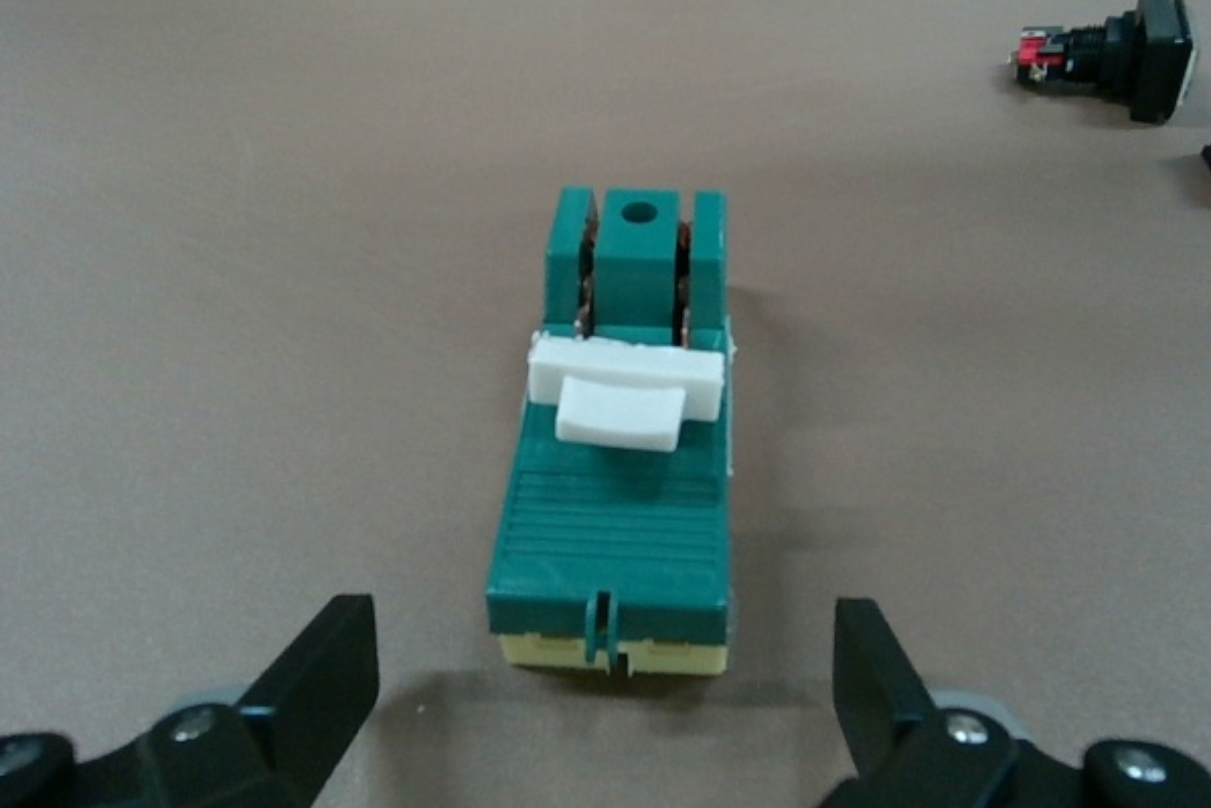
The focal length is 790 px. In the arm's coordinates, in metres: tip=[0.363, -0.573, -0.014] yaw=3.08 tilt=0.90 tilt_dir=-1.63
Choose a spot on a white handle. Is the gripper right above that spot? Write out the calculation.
White handle: pixel (624, 395)
Where the gripper would land: (605, 643)
Offset right in the image ≈ 0.006 m
Offset up in the image ≈ 0.024 m
Image right, in the arm's axes = (cos(yaw), sin(yaw)) = (cos(3.08), sin(3.08)) = (-0.998, 0.062)
Image up, in the arm's axes = (-sin(yaw), cos(yaw)) = (-0.062, -0.998)
Move = offset right × image right + offset up × image up = 0.006 × (-0.998, 0.062) + 0.024 × (-0.062, -0.998) = (-0.007, -0.024) m
Goal = tip + move = (0.363, -0.573) + (-0.007, -0.024) = (0.356, -0.597) m
Length of the move = √((-0.007)² + (-0.024)²) = 0.025 m
Lined up (within 0.02 m)? 0.025 ≥ 0.02, so no
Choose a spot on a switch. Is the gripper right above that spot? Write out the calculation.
Switch: pixel (618, 440)
Where the gripper would land: (605, 643)
Offset right in the image ≈ 0.005 m
Offset up in the image ≈ 0.014 m
Image right, in the arm's axes = (cos(yaw), sin(yaw)) = (cos(3.08), sin(3.08)) = (-0.998, 0.062)
Image up, in the arm's axes = (-sin(yaw), cos(yaw)) = (-0.062, -0.998)
Move = offset right × image right + offset up × image up = 0.005 × (-0.998, 0.062) + 0.014 × (-0.062, -0.998) = (-0.006, -0.014) m
Goal = tip + move = (0.363, -0.573) + (-0.006, -0.014) = (0.357, -0.587) m
Length of the move = √((-0.006)² + (-0.014)²) = 0.015 m
Lined up (within 0.02 m)? 0.015 < 0.02, so yes
